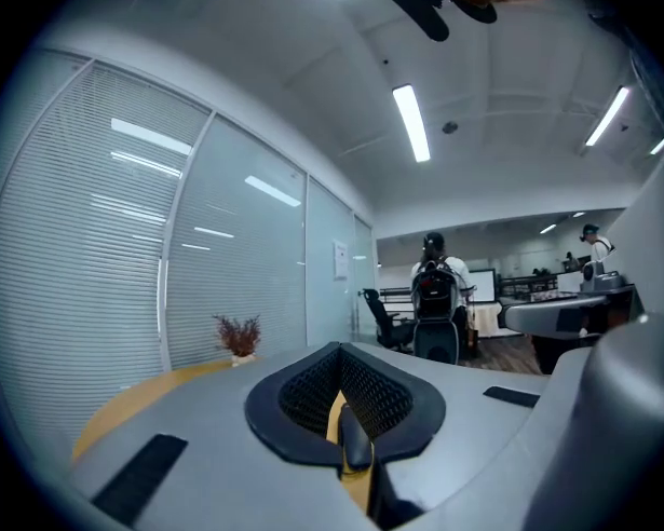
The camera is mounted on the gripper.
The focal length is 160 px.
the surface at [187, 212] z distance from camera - 70.1 centimeters
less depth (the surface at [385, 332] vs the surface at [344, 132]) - the surface at [385, 332]
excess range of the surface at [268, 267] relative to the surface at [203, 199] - 36.6 centimeters
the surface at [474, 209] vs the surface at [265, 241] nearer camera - the surface at [265, 241]
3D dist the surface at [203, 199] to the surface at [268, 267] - 61.6 centimeters
